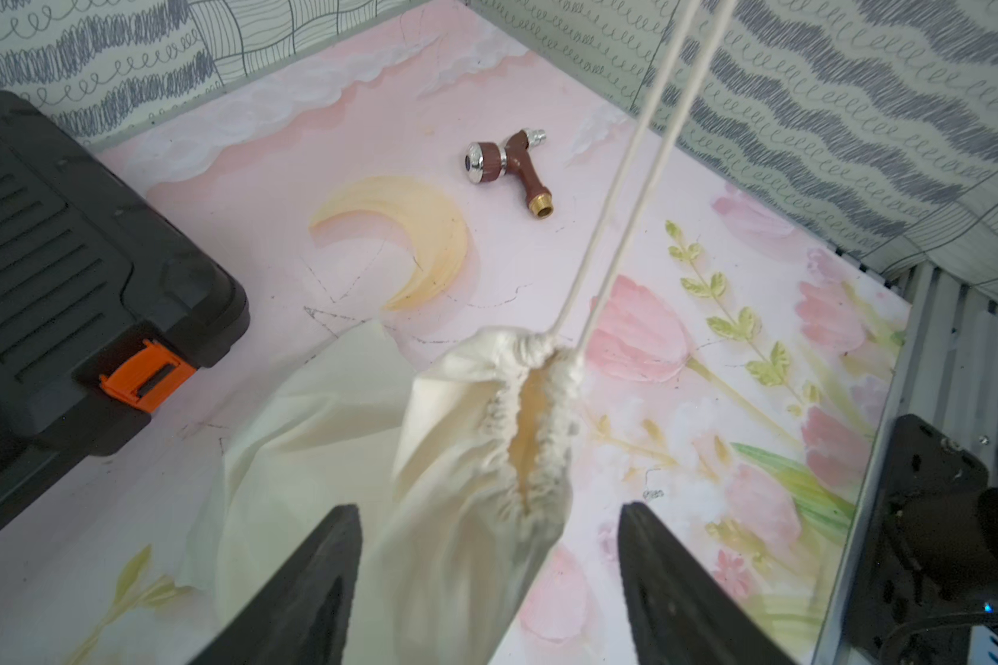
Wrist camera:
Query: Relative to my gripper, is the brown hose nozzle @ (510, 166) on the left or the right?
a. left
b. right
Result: b. right
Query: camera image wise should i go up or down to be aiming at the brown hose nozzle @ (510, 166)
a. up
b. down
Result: a. up
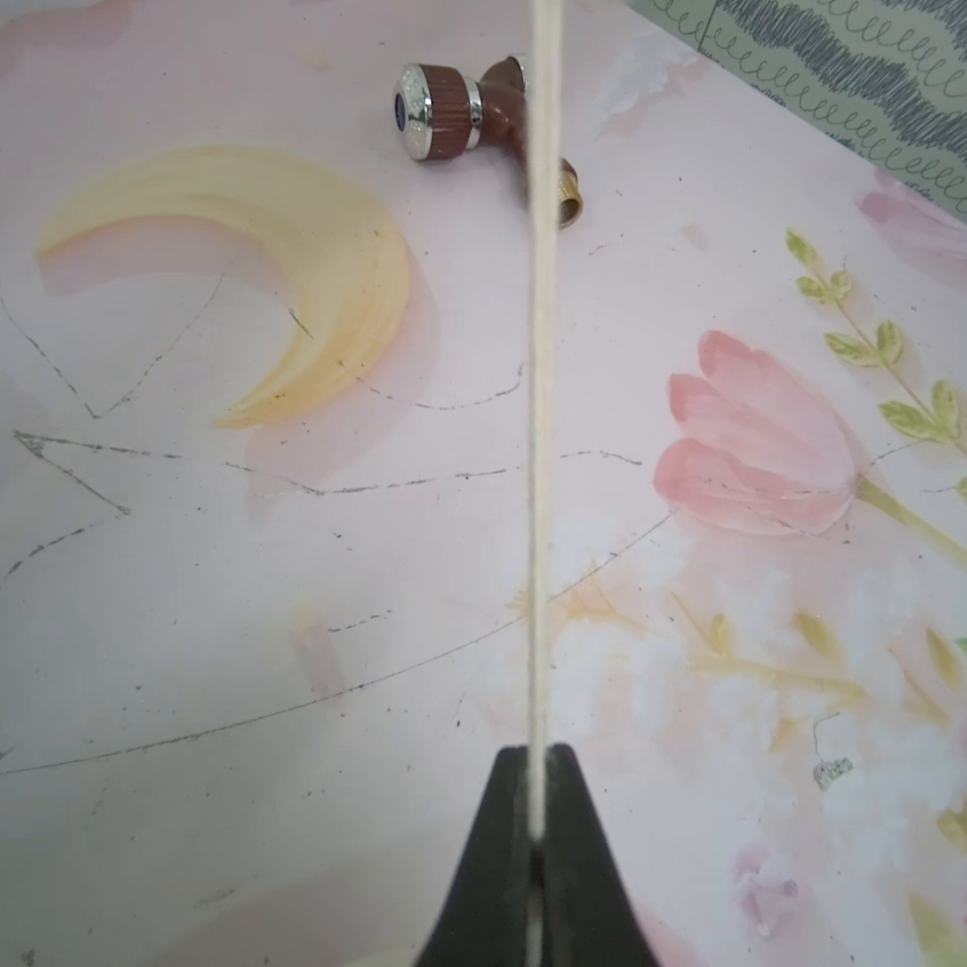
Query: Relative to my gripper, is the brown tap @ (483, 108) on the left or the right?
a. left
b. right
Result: a. left
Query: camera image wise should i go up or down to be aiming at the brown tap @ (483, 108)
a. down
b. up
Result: b. up
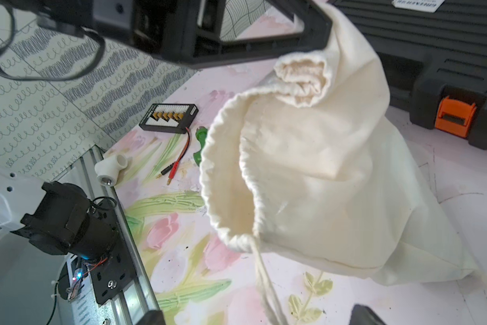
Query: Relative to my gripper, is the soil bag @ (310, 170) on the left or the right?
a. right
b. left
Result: a. right
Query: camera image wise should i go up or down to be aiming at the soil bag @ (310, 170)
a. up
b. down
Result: a. up
